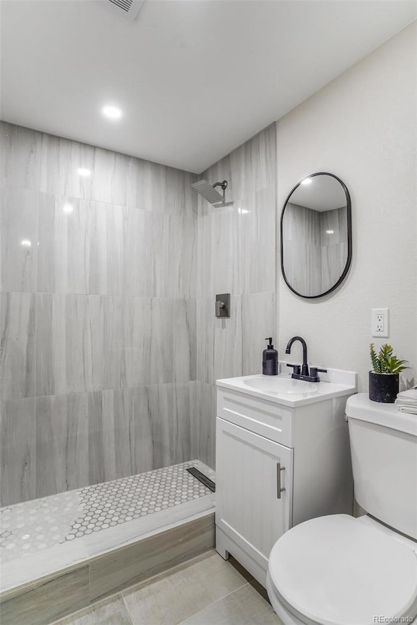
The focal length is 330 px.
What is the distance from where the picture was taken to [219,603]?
1.46m

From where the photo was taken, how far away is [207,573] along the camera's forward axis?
1.65 m

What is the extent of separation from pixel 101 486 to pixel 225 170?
2.41 metres

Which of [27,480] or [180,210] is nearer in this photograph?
[27,480]

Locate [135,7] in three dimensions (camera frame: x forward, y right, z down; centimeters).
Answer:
(129, -28, -119)

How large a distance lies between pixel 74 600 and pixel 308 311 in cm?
174

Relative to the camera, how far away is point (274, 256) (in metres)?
2.03

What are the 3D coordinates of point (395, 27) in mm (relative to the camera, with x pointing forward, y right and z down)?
(1393, 787, -1198)

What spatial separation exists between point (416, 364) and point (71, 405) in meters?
2.00

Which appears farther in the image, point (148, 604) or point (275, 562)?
point (148, 604)

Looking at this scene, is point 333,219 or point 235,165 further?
point 235,165

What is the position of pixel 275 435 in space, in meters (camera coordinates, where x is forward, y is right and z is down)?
(1.40, 0.28, 0.52)

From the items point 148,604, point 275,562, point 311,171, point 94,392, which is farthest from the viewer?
point 94,392

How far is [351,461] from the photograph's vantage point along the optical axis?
1.47 meters

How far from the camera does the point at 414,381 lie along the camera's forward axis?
1.34m

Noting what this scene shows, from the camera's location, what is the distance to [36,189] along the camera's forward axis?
2113 mm

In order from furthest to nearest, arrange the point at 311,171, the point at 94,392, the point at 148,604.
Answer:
the point at 94,392 → the point at 311,171 → the point at 148,604

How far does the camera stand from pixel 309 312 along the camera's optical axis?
5.96 ft

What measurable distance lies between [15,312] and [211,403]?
1481 mm

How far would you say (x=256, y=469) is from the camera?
1.50 meters

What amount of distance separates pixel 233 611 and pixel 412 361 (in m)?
1.30

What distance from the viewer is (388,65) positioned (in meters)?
1.46

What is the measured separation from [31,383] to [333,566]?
187 cm
